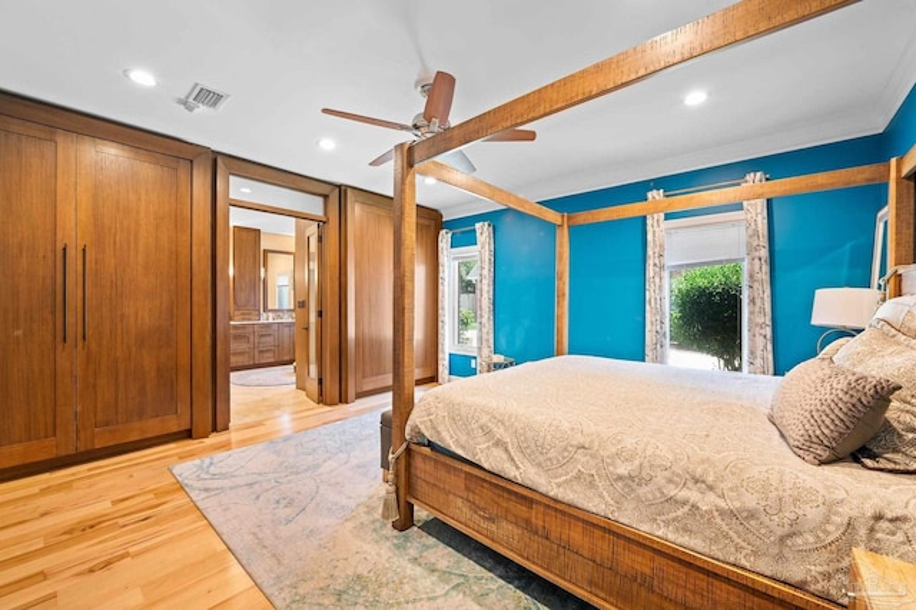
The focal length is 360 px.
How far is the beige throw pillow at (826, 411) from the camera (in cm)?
102.9
